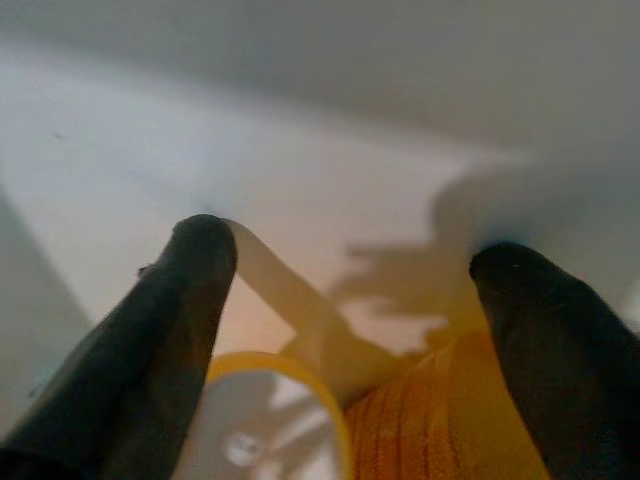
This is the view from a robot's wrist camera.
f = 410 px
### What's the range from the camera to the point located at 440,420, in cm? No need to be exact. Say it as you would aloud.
Ten centimetres

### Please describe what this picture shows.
Two dark gripper fingers extend over a pale surface marked by shadows, with a ridged orange object and a round, orange-rimmed object with a pale face between them at the bottom.

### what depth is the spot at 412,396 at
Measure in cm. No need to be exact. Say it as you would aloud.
Eleven centimetres

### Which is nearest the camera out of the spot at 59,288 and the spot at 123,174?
The spot at 123,174

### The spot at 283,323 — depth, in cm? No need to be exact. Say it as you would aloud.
Twelve centimetres

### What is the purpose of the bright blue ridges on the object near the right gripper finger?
The ridges are orange, not blue.

